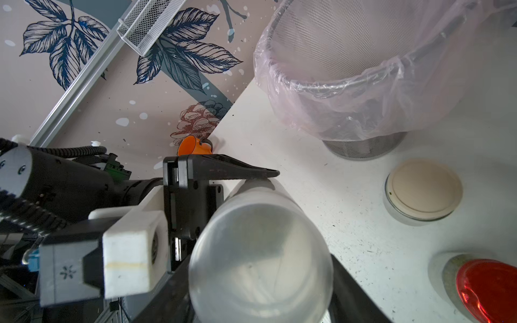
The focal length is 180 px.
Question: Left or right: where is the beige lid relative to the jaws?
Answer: right

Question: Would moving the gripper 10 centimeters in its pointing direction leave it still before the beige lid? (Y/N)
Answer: Y.

